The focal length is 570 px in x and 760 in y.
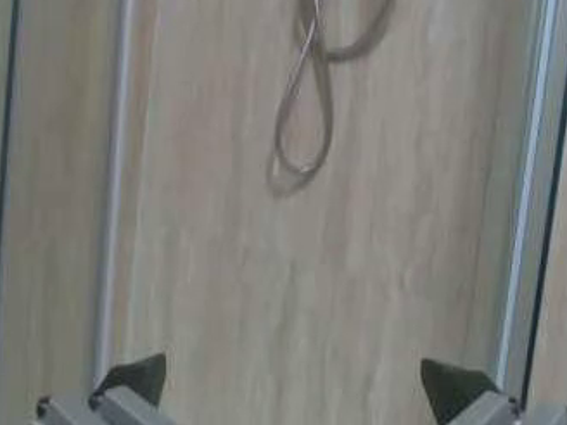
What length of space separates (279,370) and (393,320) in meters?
0.263

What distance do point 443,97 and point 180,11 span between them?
23.80 inches

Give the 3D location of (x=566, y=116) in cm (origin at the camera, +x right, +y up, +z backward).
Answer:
(36.8, 9.4, -74.0)

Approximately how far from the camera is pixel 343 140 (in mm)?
1192

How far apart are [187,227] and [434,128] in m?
0.567

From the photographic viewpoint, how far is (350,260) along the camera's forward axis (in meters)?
1.194

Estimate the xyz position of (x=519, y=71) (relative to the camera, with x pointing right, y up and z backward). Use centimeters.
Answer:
(32.6, 14.7, -78.2)

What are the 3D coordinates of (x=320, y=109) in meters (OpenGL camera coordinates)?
(0.080, 0.166, -1.203)

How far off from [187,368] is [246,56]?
55.3cm

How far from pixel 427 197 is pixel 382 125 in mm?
144

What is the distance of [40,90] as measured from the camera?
0.982 meters

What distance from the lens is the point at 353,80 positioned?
1184 millimetres

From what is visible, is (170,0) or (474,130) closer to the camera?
(474,130)

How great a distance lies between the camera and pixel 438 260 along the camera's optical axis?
1147mm

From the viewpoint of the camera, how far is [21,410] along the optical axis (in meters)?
1.033

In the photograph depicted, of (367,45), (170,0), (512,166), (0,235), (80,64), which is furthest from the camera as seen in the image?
(170,0)

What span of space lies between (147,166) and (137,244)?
0.140 m

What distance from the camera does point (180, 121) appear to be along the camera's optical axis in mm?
1289

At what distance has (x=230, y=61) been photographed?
125.4cm

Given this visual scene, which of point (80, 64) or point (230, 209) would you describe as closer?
point (80, 64)

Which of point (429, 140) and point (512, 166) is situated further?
point (429, 140)

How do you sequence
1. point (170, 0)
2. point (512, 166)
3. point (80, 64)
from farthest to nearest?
1. point (170, 0)
2. point (80, 64)
3. point (512, 166)

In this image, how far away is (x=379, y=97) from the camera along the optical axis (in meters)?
1.171
